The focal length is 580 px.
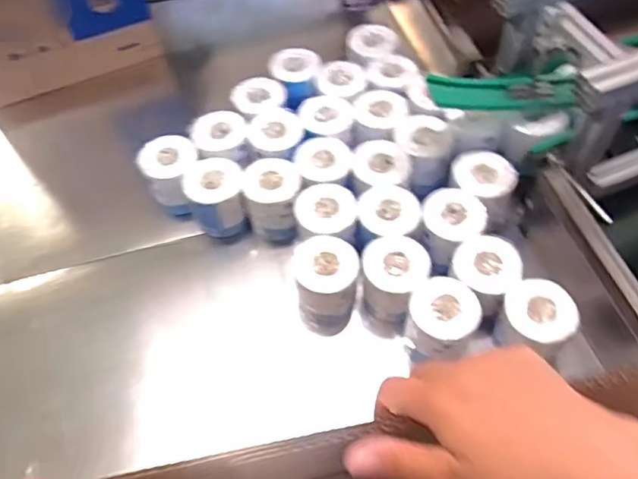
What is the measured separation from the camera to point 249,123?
104.8cm

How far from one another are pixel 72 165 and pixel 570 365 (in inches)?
41.51

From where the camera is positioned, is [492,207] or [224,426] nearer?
[492,207]

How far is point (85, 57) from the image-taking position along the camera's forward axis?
1212 mm

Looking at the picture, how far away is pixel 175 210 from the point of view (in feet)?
3.388

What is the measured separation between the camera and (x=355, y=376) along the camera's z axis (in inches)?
44.73

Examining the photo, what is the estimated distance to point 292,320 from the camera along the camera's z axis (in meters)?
1.141

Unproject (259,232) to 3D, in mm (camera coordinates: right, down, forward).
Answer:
(-107, -12, 1033)

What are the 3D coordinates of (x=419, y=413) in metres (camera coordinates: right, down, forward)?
(0.055, 0.095, 0.315)

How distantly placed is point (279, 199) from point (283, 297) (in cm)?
25.3

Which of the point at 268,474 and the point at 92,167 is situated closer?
the point at 268,474

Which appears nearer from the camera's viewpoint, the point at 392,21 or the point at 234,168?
the point at 234,168

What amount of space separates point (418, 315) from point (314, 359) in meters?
0.382

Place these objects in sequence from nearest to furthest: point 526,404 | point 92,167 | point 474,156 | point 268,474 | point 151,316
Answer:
point 526,404
point 268,474
point 474,156
point 151,316
point 92,167

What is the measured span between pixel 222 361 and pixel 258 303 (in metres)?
0.144

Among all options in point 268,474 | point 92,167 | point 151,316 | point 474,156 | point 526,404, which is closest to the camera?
point 526,404

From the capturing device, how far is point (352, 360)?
113.2 centimetres

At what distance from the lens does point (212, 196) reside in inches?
37.56

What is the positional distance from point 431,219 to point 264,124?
1.161ft

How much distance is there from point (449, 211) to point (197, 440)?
68.2 centimetres

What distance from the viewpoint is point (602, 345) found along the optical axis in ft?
2.980

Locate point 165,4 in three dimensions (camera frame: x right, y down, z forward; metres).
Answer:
(-0.418, -0.641, 1.573)

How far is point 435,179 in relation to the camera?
1023 millimetres
